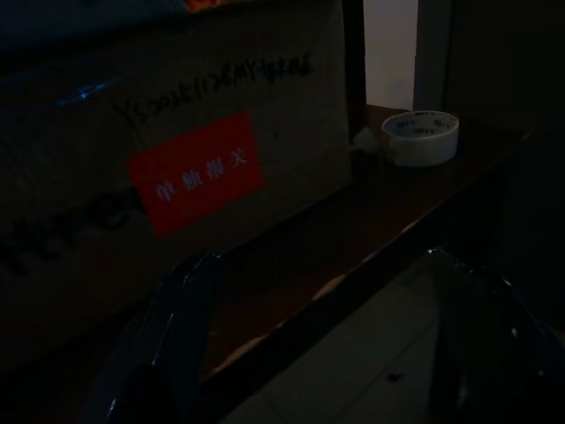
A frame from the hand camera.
[request] From the camera's point of view, how much farther is pixel (266, 180) than pixel (263, 291)? Tell me briefly.
[reply] Looks like 51 millimeters.
